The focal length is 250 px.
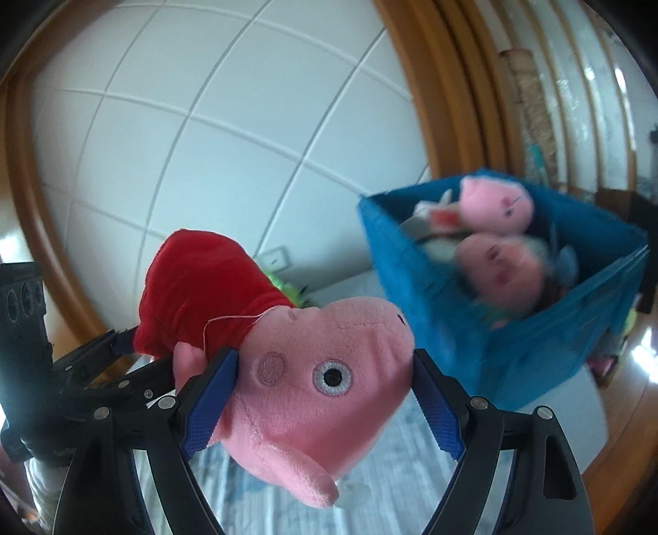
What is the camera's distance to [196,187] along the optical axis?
2.323ft

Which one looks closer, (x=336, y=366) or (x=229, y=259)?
(x=336, y=366)

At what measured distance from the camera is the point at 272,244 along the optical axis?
0.843 m

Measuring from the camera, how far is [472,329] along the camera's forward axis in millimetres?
169

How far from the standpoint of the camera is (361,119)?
0.718 metres

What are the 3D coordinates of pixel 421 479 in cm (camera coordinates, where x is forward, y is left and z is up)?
(28.3, -15.3, -31.0)

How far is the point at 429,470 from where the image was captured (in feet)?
0.958

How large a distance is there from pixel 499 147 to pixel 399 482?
105.9 centimetres

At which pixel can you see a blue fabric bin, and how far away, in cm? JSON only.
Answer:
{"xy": [513, 353], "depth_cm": 16.1}

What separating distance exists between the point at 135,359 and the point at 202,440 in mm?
1193

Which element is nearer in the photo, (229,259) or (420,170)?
(229,259)

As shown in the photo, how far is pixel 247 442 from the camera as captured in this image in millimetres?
87

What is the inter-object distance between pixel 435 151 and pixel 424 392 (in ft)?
2.759

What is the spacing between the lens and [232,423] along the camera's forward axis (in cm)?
9.2

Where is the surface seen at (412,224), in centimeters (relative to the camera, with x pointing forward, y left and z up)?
(46.4, -17.2, 10.9)

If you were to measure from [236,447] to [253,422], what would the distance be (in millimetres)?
18

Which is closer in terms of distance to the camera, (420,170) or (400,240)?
(400,240)

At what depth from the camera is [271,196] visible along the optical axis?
2.545 ft
